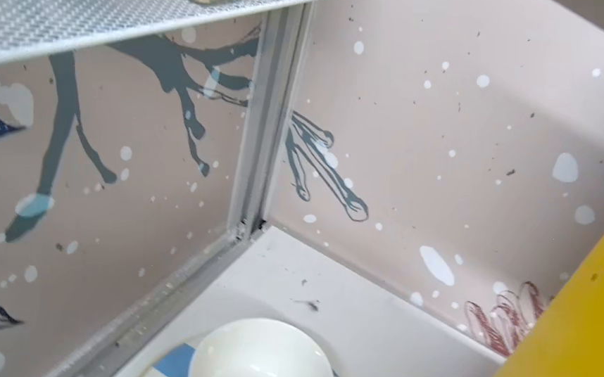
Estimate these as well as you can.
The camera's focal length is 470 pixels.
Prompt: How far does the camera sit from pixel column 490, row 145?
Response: About 0.533 m

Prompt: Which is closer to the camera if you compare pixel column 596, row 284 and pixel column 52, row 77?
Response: Pixel column 596, row 284

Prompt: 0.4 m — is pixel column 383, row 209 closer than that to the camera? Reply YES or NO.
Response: NO

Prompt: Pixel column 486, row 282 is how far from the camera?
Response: About 0.592 m

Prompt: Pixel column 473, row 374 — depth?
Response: About 0.542 m

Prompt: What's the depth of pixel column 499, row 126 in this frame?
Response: About 0.521 m

